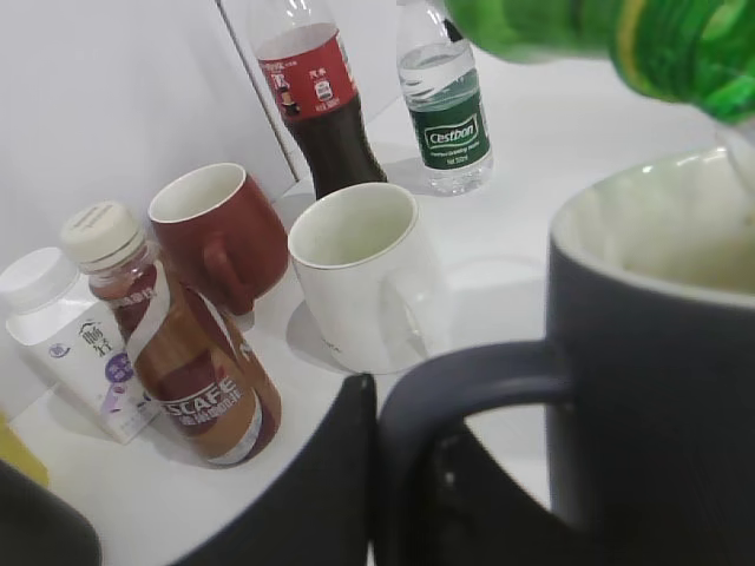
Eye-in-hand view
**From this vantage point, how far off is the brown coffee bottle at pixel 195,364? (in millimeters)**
Estimated at 295mm.

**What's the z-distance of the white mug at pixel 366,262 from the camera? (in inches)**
Roughly 12.3in.

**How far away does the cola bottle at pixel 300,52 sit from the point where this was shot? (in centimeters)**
That's 39.7cm.

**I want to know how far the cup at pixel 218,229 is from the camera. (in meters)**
Its depth is about 0.414m.

